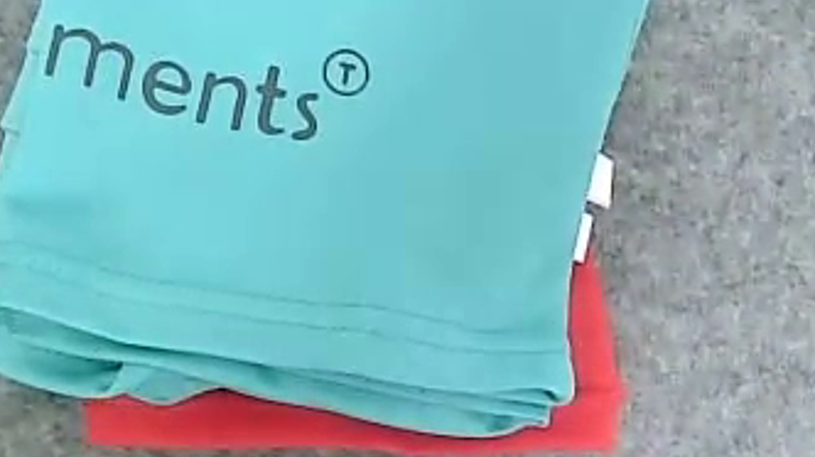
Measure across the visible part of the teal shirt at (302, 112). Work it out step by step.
Actual size ≈ 13.7 cm
Opposite edges: (29, 57), (587, 171)
Size in pixels = √((587 - 29)² + (171 - 57)²) = 570 px
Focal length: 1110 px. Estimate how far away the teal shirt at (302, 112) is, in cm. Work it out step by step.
Distance from the camera = focal length · actual size / size in pixels = 1110 · 13.7 / 570 = 26.7 cm
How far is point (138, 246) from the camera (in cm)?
25.8
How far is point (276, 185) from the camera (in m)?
0.27
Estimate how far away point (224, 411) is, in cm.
27.5
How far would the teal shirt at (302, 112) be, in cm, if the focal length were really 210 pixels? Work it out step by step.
Distance from the camera = focal length · actual size / size in pixels = 210 · 13.7 / 570 = 5.0 cm
